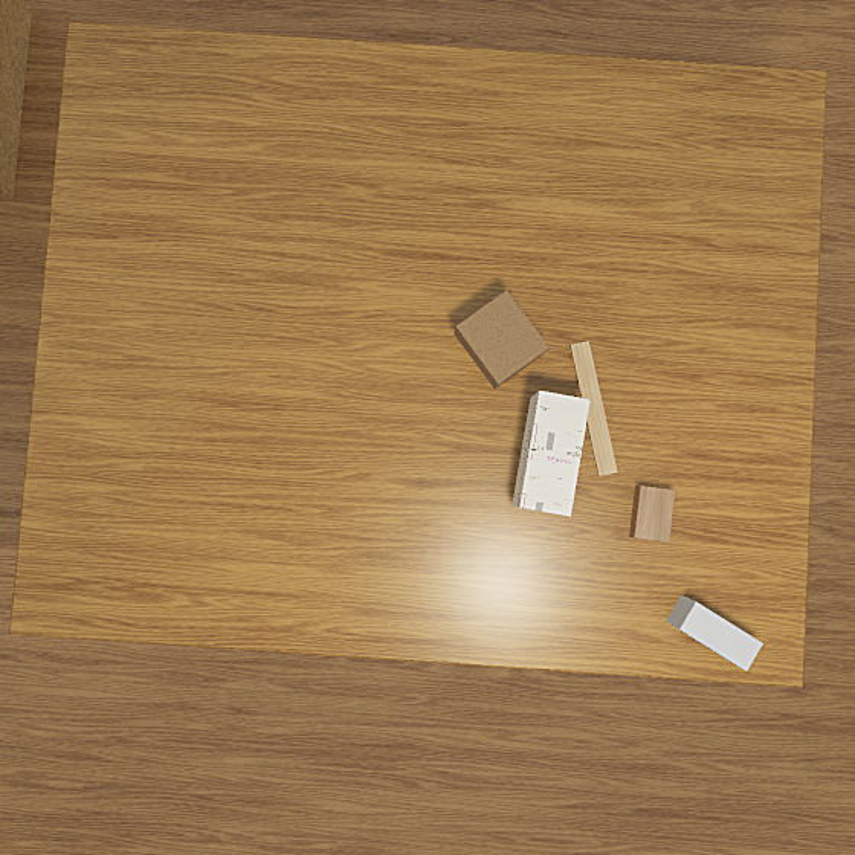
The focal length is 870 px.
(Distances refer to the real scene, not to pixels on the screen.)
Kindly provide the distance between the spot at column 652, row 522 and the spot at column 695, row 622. 10.7 cm
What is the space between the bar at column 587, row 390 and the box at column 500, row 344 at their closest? 3.0 cm
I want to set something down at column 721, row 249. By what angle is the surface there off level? 0 deg
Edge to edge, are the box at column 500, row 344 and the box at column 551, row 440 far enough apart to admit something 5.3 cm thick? No
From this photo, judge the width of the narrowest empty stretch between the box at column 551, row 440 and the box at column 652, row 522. 7.5 cm
